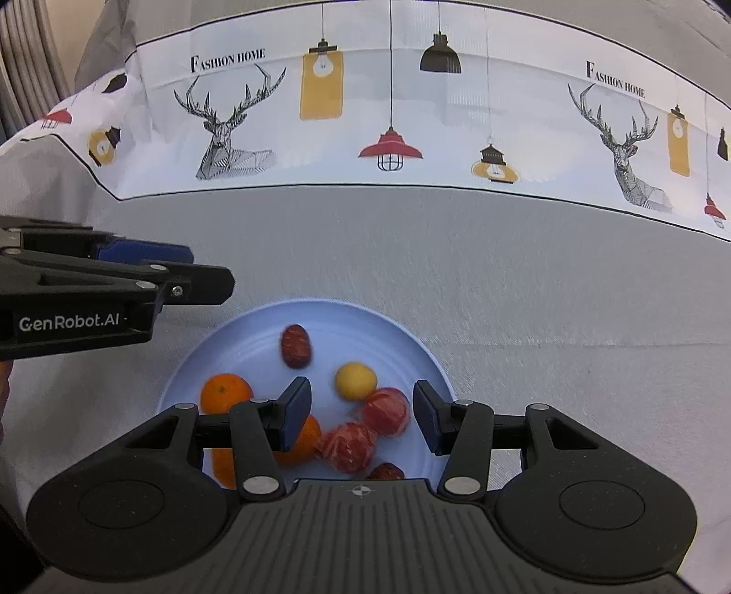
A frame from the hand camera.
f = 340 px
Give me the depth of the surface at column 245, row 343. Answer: 25.0 cm
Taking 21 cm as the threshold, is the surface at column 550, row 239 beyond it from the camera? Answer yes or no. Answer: yes
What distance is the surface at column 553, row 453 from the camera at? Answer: 6.1 cm
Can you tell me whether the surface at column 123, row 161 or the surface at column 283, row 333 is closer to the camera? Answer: the surface at column 283, row 333
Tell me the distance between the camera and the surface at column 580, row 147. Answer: 39.1 cm
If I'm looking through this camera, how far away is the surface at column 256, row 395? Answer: 23.1 cm
